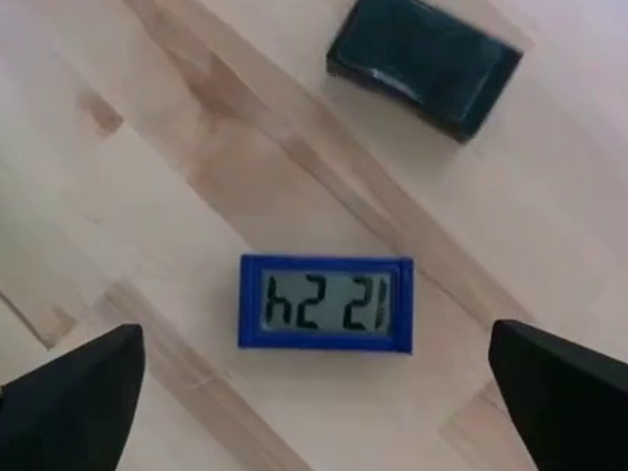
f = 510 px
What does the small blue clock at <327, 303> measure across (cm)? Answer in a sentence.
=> The true width of the small blue clock at <327, 303> is 3.3 cm.
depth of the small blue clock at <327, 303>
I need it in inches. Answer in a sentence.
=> The small blue clock at <327, 303> is at a depth of 7.1 in.
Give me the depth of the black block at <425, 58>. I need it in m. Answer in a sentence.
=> Relative to the camera, the black block at <425, 58> sits at a depth of 0.177 m.
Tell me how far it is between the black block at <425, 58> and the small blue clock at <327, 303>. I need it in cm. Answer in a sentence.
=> The estimated distance from the small blue clock at <327, 303> to the black block at <425, 58> is 9.3 cm.
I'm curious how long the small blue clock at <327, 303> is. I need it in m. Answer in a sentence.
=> Based on the photo, the length of the small blue clock at <327, 303> is estimated at 0.062 m.
